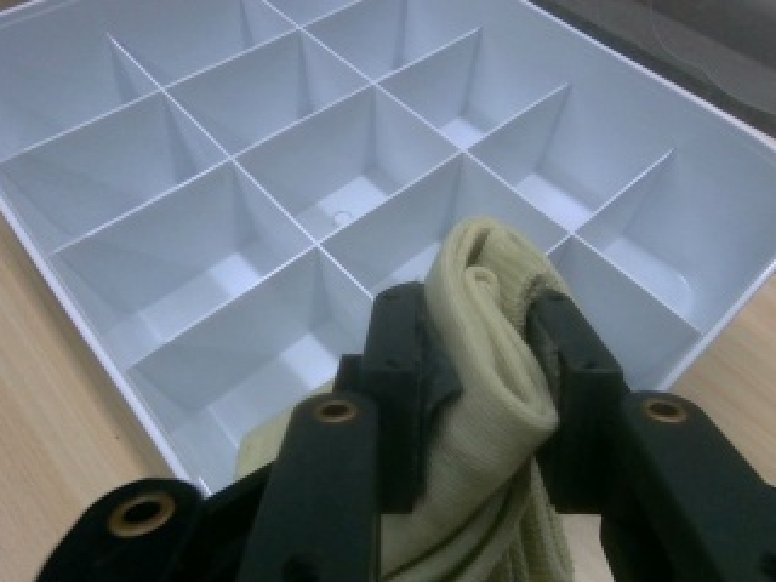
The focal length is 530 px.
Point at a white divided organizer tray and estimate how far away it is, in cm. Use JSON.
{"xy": [258, 166], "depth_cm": 23.8}
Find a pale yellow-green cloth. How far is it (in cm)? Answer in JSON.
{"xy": [478, 532], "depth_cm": 8.3}
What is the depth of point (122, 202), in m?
0.263
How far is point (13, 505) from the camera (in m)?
0.204
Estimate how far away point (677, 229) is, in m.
0.254
